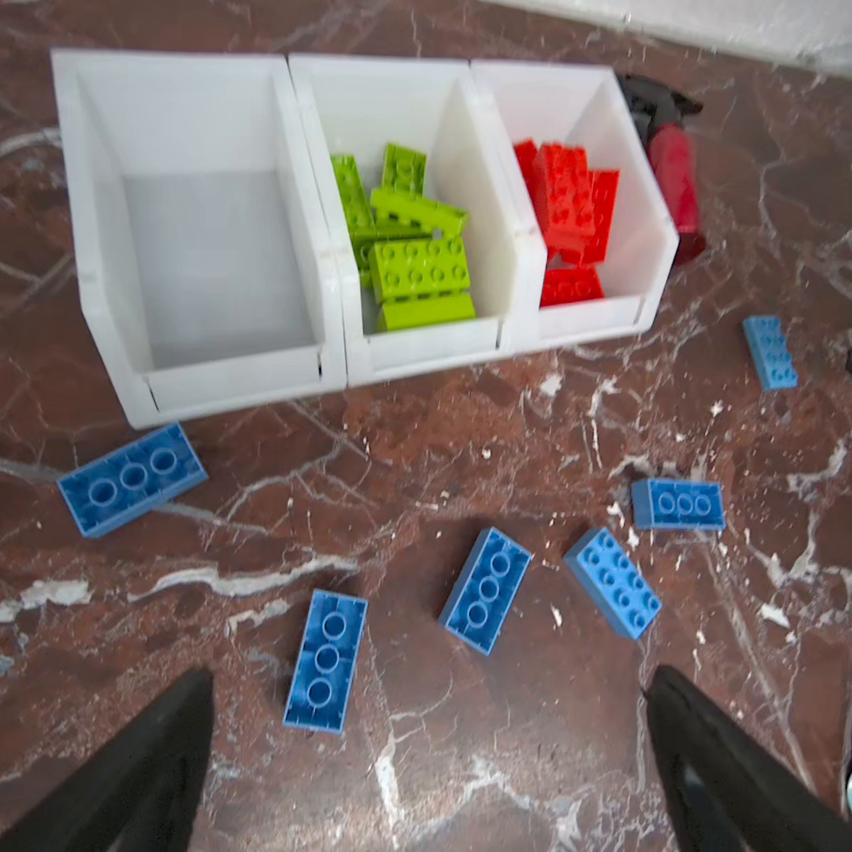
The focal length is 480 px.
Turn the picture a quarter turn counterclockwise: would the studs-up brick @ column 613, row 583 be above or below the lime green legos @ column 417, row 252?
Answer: above
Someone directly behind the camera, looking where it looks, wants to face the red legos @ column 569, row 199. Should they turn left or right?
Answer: right
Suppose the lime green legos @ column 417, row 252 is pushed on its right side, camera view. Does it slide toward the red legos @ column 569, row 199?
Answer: no
